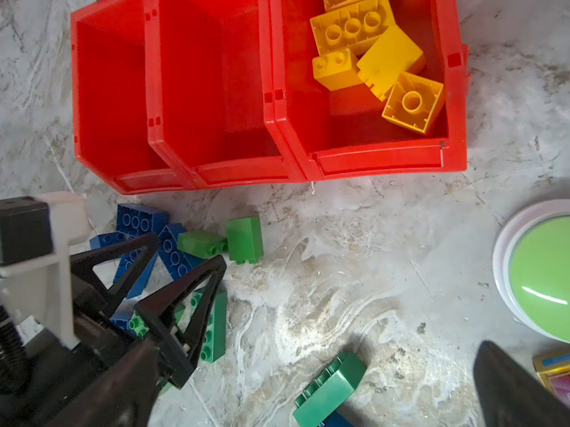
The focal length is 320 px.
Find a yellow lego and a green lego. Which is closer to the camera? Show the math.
Yellow lego: pixel (414, 105), depth ≈ 22.7 cm
Green lego: pixel (327, 392), depth ≈ 26.0 cm
Comparison: 22.7 < 26.0
Answer: yellow lego
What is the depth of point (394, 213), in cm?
26.9
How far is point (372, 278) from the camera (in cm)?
27.7
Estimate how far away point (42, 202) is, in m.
0.19
